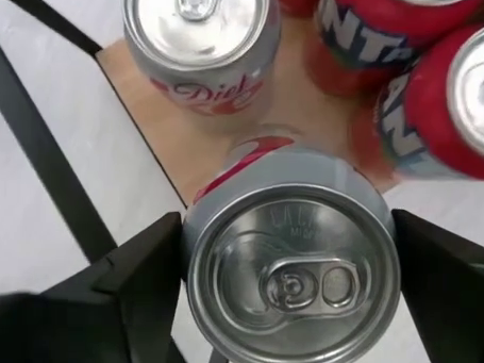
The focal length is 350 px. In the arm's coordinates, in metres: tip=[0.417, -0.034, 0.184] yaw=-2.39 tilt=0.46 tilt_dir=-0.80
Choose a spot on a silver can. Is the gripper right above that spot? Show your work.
Silver can: at (197, 37)
Going straight down, the gripper lands at: (285, 235)
Error right in the picture ~ -0.032 m
Error up in the picture ~ 0.074 m
Picture right, in the arm's axes = (cos(yaw), sin(yaw)) = (cos(-2.39), sin(-2.39)) = (-0.731, -0.683)
Picture up, in the arm's axes = (-sin(yaw), cos(yaw)) = (0.683, -0.731)
Move = error right * picture right + error up * picture up = -0.032 * (-0.731, -0.683) + 0.074 * (0.683, -0.731) = (0.074, -0.032) m
Target = tip + move = (0.417, -0.034) + (0.074, -0.032) = (0.491, -0.066) m
Distance to move = sqrt(0.074**2 + (-0.032)**2) = 0.081 m
Lined up (within 0.02 m)? 0.081 >= 0.02, so no
